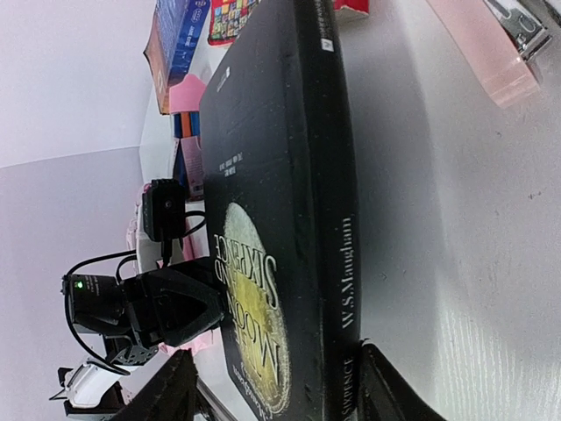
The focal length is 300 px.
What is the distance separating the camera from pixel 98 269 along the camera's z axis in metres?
0.808

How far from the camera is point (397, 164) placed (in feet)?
0.407

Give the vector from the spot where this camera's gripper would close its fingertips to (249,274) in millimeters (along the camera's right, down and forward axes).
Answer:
(-11, -22, 48)

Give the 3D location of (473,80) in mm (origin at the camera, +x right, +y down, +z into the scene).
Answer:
(72, -47, 85)

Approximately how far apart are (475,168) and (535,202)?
2.6cm

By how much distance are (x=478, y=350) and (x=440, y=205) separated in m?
0.064

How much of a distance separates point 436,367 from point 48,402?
41.58 inches

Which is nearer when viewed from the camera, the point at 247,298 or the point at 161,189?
the point at 247,298

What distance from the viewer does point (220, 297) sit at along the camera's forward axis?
20.2 centimetres

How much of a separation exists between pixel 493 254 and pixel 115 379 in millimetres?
458

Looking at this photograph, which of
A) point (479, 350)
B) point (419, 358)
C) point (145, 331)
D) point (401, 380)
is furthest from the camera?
point (145, 331)

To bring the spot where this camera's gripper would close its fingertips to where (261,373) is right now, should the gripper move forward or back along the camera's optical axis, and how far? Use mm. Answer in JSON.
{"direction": "forward", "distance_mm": 46}

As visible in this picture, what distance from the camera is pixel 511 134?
0.255 feet

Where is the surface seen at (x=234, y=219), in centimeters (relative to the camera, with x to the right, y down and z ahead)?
(-2.1, 0.4, 15.7)

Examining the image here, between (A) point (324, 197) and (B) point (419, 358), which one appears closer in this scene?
(A) point (324, 197)

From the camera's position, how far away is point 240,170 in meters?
0.139

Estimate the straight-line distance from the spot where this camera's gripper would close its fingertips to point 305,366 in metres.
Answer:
0.011

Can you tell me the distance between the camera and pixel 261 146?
4.47 inches

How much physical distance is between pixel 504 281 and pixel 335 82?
9.3 cm

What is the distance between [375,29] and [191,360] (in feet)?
0.506

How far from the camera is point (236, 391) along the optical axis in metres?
0.417

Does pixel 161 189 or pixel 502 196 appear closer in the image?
pixel 502 196

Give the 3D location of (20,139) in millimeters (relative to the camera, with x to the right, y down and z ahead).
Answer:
(-692, -197, 603)

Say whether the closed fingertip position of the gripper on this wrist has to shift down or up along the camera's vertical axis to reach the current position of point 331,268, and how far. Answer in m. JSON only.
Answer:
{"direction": "up", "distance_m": 0.036}

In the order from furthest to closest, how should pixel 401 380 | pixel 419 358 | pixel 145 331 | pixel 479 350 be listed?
pixel 145 331
pixel 419 358
pixel 479 350
pixel 401 380

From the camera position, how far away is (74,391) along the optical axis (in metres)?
0.345

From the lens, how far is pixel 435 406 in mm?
116
